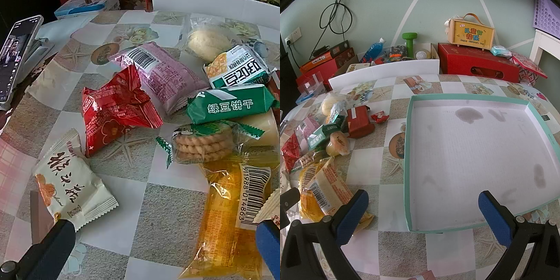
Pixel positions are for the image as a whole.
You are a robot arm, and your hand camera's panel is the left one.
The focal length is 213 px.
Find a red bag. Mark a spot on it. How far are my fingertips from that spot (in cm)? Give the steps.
Where the fingertips would meet: at (164, 216), depth: about 13.1 cm
Red bag: at (114, 109), depth: about 16.9 cm
Ahead = object depth - fingertip depth = 16.9 - 13.1 = 3.8 cm
Right of the fingertips: about -4.1 cm
Down from the fingertips: about -7.7 cm
Total distance = sqrt(ahead^2 + right^2 + down^2) = sqrt(3.8^2 + (-4.1)^2 + (-7.7)^2) = 9.5 cm
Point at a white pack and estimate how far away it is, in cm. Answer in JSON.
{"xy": [71, 185], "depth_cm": 17.3}
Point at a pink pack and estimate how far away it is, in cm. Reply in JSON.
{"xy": [161, 75], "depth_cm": 20.3}
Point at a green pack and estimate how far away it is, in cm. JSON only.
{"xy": [230, 104], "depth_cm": 17.1}
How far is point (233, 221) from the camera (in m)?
0.129
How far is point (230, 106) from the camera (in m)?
0.171
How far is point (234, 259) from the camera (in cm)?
12.7
